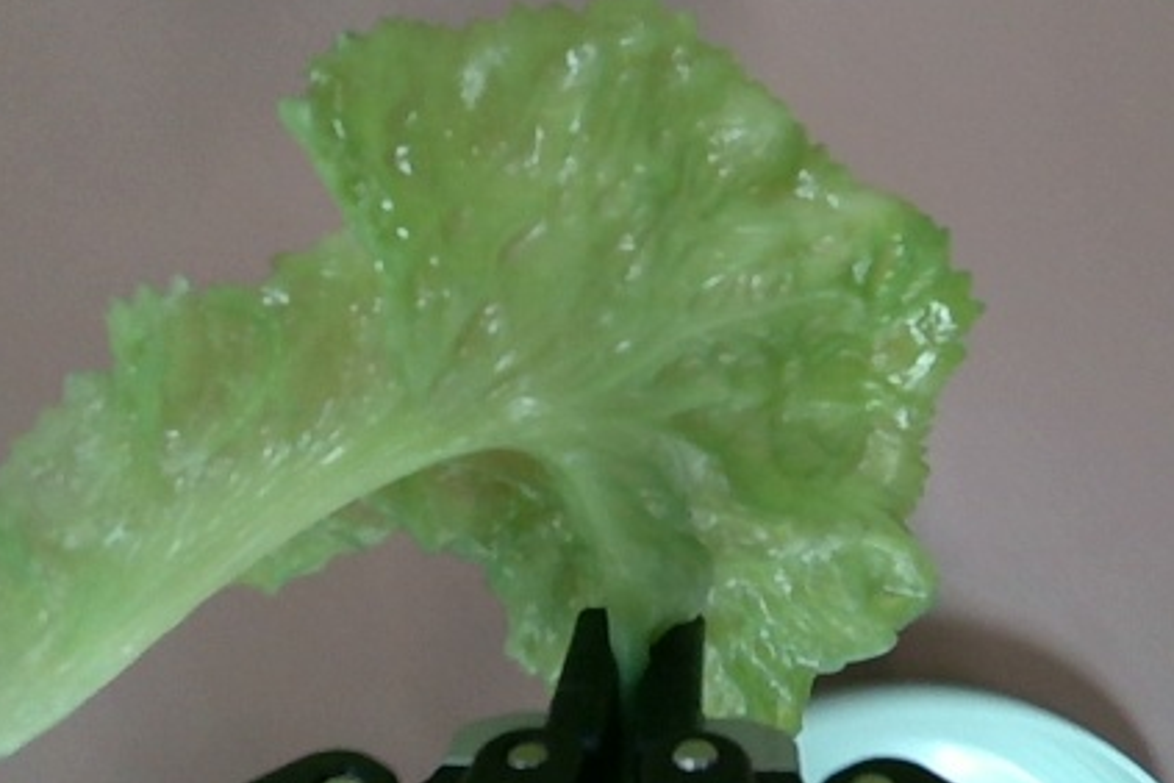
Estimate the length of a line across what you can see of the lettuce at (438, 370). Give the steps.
Actual size ~ 12.4 cm
Endpoints: (68, 387), (961, 347)
Size in pixels = sqrt((961 - 68)**2 + (387 - 347)**2) = 894 px
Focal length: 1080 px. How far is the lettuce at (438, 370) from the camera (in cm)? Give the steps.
Depth = focal length * actual size / size in pixels = 1080 * 12.4 / 894 = 15.0 cm
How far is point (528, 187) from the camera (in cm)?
14.2
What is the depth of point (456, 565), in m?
0.332
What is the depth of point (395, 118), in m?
0.141
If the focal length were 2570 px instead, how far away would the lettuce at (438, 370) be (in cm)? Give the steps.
Depth = focal length * actual size / size in pixels = 2570 * 12.4 / 894 = 35.6 cm
